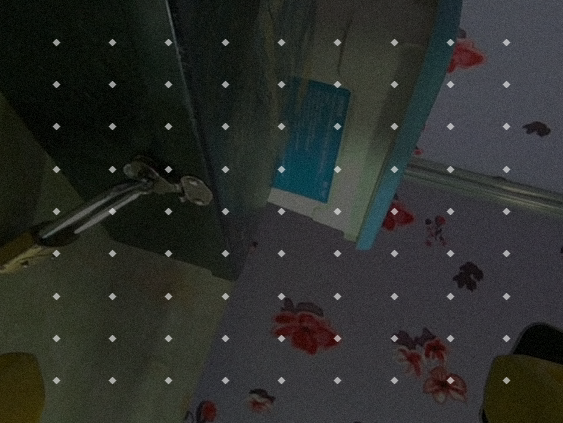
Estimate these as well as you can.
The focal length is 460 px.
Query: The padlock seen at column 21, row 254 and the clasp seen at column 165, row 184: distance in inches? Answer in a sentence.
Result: My estimate is 2.5 inches.
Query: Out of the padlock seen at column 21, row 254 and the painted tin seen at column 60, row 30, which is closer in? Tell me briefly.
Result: The painted tin, I think.
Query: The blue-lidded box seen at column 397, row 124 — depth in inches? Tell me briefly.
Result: Close to 15.7 inches.
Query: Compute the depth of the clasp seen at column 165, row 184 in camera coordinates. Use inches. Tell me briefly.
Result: Roughly 7.3 inches from the viewpoint.
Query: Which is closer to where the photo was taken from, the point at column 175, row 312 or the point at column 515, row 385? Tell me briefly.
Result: The point at column 515, row 385, I think.
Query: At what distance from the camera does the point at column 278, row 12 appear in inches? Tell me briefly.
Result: Estimated at 8.1 inches.
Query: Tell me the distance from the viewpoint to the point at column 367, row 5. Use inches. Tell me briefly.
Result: Looks like 14.5 inches.
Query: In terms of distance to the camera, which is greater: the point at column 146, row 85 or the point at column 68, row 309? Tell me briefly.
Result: the point at column 68, row 309
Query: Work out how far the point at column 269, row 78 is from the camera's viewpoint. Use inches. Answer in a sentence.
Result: The depth is 8.8 inches.
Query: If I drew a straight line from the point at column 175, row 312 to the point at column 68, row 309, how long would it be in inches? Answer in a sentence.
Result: I'd say 8.7 inches.
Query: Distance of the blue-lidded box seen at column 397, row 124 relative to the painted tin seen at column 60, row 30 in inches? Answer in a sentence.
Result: I get 12.5 inches.
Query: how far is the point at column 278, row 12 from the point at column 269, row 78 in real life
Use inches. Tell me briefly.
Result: Estimated: 1.2 inches.
